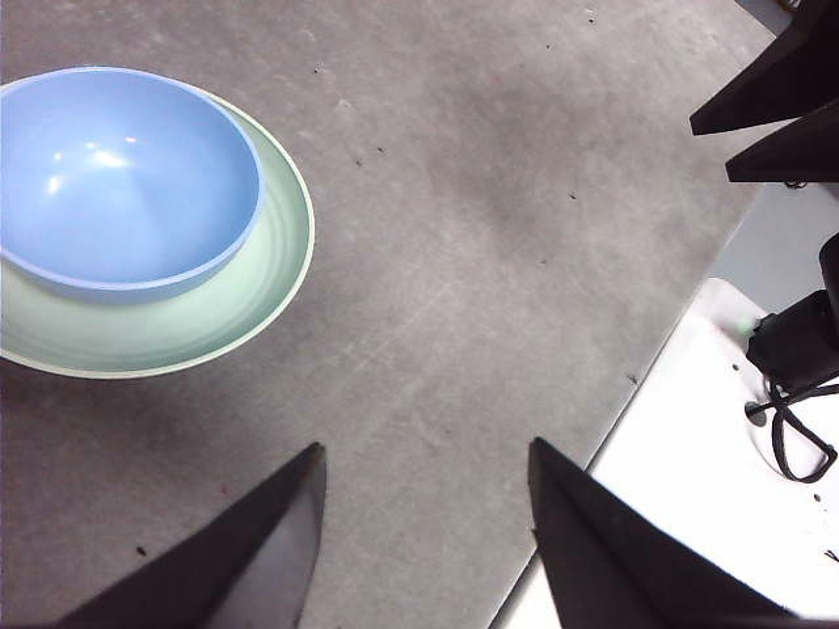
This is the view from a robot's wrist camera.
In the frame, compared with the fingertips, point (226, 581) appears lower.
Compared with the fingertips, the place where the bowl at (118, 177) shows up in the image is higher.
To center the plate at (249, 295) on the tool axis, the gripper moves 9.3 centimeters left and 2.7 centimeters down.
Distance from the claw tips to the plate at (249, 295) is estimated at 20.9 centimeters.
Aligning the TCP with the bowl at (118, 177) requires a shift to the left.
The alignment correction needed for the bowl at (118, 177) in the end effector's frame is 16.5 centimeters left and 2.9 centimeters up.
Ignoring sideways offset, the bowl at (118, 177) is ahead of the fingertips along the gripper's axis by 21.7 centimeters.
